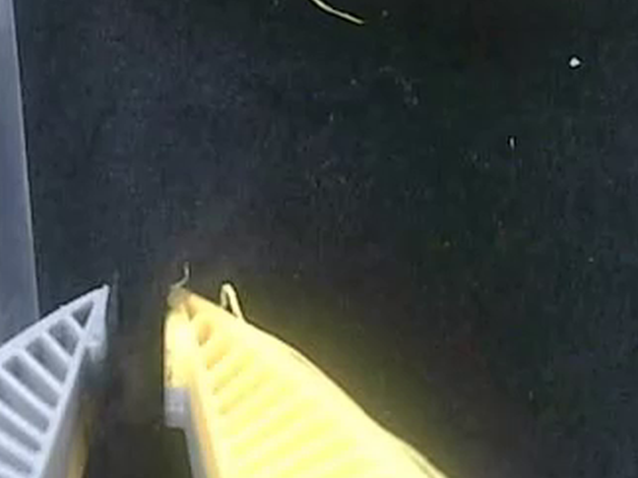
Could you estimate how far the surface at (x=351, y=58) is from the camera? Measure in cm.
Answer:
16.9
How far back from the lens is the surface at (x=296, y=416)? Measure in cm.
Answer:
10.4
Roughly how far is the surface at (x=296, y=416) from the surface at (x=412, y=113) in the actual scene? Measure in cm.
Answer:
8.2
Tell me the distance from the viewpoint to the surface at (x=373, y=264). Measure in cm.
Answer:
16.1
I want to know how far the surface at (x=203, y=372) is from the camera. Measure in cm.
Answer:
11.3
